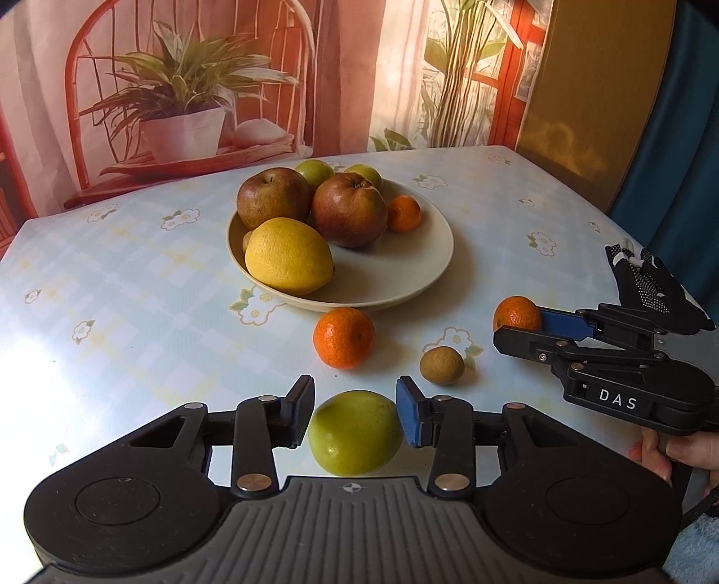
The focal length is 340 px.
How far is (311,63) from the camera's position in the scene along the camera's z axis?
423 millimetres

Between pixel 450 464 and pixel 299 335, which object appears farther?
pixel 299 335

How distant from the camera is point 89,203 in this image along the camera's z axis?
1.437ft

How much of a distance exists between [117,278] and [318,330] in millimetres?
209

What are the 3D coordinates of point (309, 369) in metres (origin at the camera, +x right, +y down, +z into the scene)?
(-0.028, 0.043, 0.215)

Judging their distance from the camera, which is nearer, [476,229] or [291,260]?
[291,260]

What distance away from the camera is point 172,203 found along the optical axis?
34.3 cm

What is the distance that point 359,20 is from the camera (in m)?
0.390

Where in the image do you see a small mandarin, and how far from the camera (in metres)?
[404,213], 0.298 metres

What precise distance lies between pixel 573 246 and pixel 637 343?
0.215m

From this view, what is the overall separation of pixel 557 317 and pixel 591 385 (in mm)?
83

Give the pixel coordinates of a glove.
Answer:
(646,283)

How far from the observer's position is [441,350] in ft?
0.672

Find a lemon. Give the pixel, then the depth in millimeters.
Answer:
[287,256], 218 millimeters

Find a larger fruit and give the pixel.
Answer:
(354, 431)

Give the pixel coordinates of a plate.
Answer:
(431, 251)

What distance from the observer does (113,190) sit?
448 mm

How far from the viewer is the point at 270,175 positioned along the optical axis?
0.269m

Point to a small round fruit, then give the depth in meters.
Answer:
[441,365], 0.200 meters

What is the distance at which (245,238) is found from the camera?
0.264m

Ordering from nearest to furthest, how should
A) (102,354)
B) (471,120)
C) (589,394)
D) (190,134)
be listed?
(589,394), (102,354), (190,134), (471,120)

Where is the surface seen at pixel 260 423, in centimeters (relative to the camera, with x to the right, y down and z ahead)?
(-2.5, 3.3, 8.5)

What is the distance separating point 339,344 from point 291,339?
0.160ft
